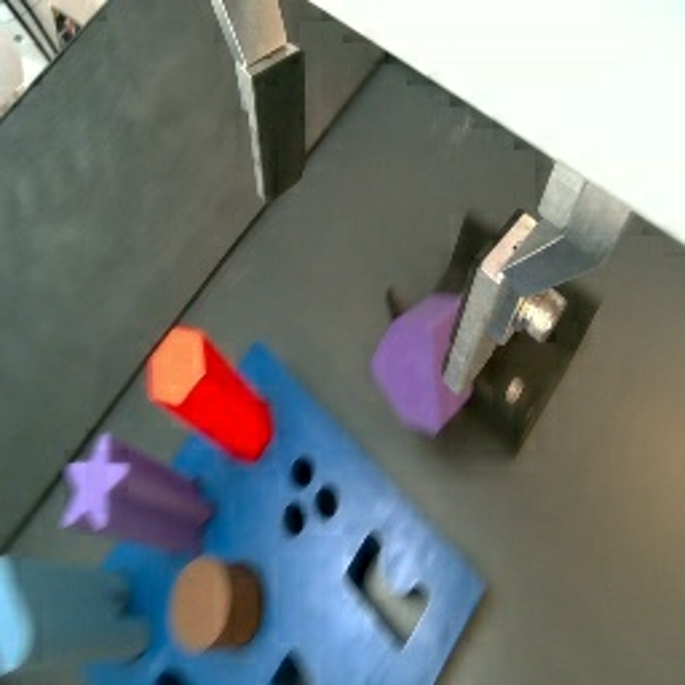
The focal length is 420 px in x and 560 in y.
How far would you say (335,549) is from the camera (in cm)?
29.2

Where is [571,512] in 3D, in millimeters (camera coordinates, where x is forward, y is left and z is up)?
(305, -174, -92)

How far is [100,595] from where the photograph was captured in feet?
0.96

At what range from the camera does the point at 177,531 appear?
29.3cm

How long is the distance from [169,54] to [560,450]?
460mm

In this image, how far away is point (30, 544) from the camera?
422mm

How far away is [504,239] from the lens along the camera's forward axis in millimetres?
106

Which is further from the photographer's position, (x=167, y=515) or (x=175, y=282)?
(x=175, y=282)

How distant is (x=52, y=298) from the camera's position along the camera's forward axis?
41.6 cm

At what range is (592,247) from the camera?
0.09 metres

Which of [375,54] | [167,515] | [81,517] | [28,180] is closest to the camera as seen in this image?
[81,517]

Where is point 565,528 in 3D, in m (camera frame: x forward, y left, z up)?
(0.302, -0.168, -0.100)

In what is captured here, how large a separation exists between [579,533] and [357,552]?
161mm

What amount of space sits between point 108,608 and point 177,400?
0.14 meters

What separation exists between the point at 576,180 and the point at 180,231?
16.76 inches

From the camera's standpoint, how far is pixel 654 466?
0.984ft

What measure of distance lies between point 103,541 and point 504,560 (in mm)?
361

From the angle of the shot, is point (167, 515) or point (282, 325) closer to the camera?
point (167, 515)

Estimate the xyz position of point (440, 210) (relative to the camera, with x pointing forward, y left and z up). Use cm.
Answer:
(42.2, -10.6, 10.2)

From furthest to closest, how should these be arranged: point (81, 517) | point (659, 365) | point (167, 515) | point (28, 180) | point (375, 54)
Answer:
point (375, 54)
point (28, 180)
point (659, 365)
point (167, 515)
point (81, 517)

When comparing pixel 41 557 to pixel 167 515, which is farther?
pixel 41 557

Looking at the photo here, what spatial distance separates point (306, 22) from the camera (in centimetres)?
47.1

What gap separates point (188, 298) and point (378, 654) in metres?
0.33
